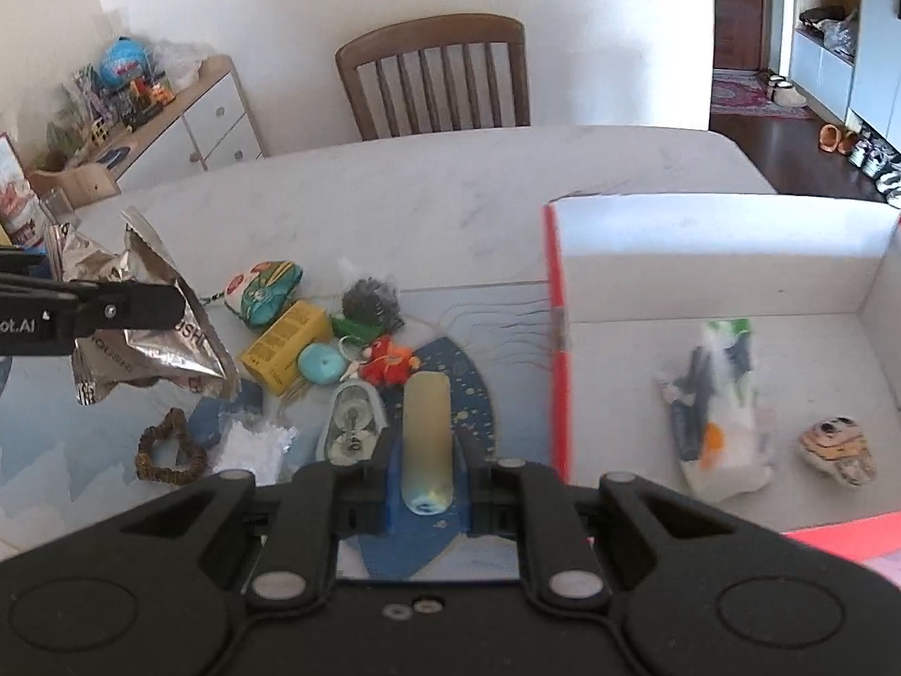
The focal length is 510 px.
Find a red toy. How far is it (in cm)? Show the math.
Pixel: (391, 363)
Edge pixels: (377, 386), (400, 346)
Size in pixels = √((400 - 377)² + (386 - 346)²) = 46 px
Actual size ≈ 3.3 cm
Depth = focal length × actual size / size in pixels = 510 × 3.3 / 46 = 36.6 cm
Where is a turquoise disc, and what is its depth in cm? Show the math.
Pixel: (322, 364)
Edge pixels: (308, 380), (334, 348)
Size in pixels = √((334 - 308)² + (380 - 348)²) = 41 px
Actual size ≈ 3.1 cm
Depth = focal length × actual size / size in pixels = 510 × 3.1 / 41 = 38.6 cm
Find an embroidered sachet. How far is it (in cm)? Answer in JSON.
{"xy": [265, 285], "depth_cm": 41.0}
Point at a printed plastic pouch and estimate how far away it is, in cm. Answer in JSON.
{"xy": [721, 403], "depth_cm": 23.7}
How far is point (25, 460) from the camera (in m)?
0.372
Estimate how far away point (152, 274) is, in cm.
18.0
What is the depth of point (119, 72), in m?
1.000
